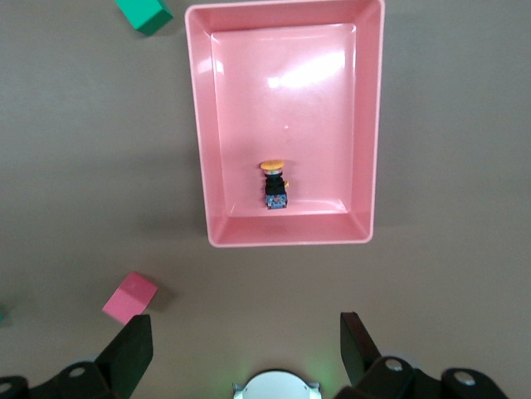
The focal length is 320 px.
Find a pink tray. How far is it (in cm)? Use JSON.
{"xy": [286, 71], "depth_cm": 49.4}
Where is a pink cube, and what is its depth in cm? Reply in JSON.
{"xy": [129, 299], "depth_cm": 56.7}
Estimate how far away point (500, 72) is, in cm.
48.2
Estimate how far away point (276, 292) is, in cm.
61.7
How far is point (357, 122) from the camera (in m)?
0.495
